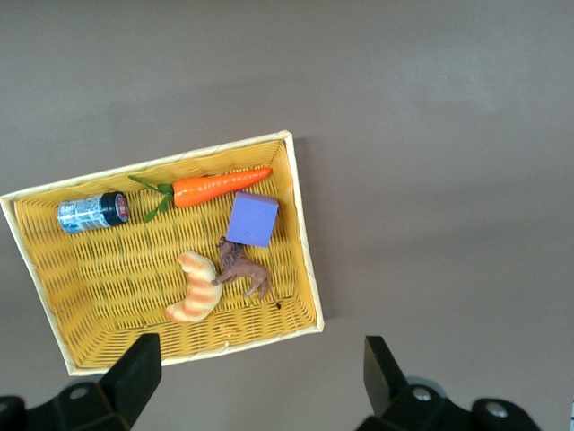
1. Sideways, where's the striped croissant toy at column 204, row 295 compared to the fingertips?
left 11.3 cm
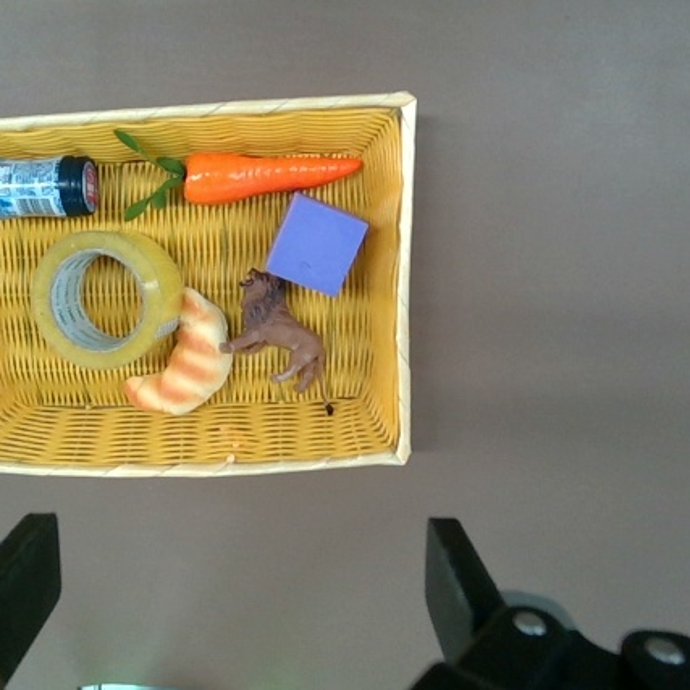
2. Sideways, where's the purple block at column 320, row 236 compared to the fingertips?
right 3.7 cm
